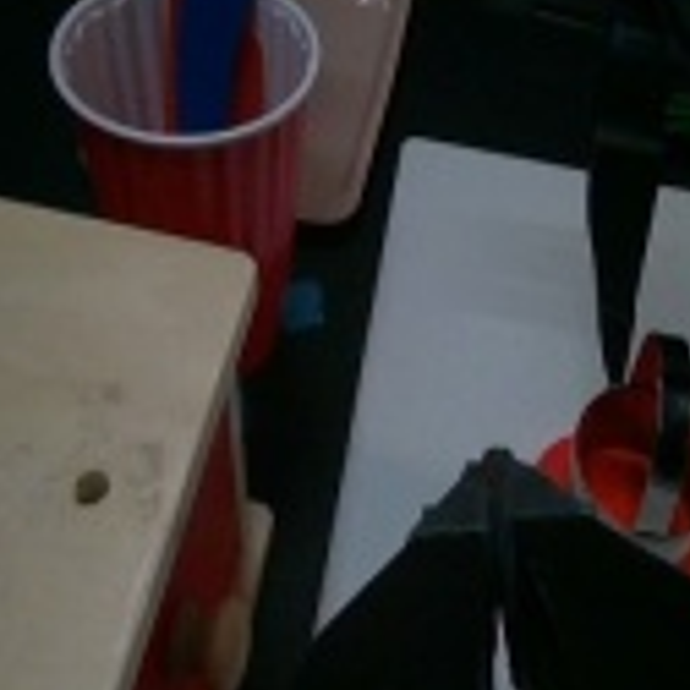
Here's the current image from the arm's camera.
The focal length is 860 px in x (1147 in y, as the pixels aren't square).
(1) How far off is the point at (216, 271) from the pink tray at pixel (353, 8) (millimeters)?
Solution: around 337 millimeters
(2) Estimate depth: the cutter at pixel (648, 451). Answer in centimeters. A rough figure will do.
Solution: around 31 centimeters
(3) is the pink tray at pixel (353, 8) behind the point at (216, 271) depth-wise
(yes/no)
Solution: yes
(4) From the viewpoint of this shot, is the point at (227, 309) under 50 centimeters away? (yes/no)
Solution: yes
